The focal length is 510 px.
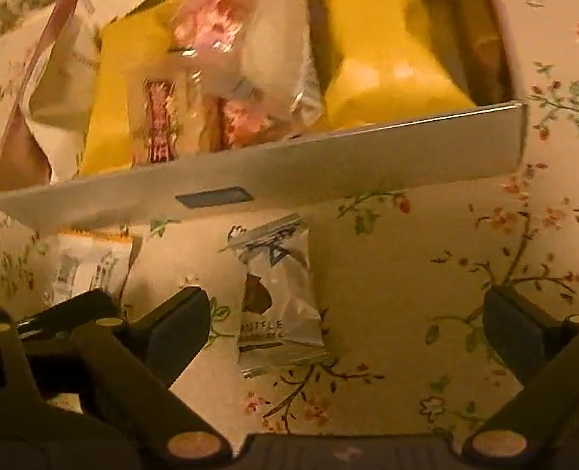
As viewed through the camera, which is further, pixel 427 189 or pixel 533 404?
pixel 427 189

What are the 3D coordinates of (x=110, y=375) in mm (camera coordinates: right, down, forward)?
(-29, 23, 79)

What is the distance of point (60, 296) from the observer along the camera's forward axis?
0.748 ft

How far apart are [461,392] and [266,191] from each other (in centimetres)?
10.6

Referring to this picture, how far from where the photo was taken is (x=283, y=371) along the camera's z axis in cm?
19.2

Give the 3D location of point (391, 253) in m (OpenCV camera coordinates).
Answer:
(0.039, 0.007, 0.195)

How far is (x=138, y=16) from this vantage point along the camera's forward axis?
0.798 feet

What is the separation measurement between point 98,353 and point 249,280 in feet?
0.37

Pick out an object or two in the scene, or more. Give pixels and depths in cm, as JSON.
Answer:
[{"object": "orange packet", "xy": [94, 265], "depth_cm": 22.9}, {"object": "small silver-blue packet", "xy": [276, 293], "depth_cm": 18.9}, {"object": "box", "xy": [350, 154], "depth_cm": 18.0}]

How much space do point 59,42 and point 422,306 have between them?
0.701 ft

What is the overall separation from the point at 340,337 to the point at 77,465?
141 millimetres

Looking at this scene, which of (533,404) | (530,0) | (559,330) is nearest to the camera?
(533,404)

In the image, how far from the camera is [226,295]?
216 mm

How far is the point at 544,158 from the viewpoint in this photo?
18.8 centimetres

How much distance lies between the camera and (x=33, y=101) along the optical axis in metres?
0.22

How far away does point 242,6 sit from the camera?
208 mm

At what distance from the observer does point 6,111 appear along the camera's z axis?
32.0 cm

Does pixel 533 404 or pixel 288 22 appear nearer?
pixel 533 404
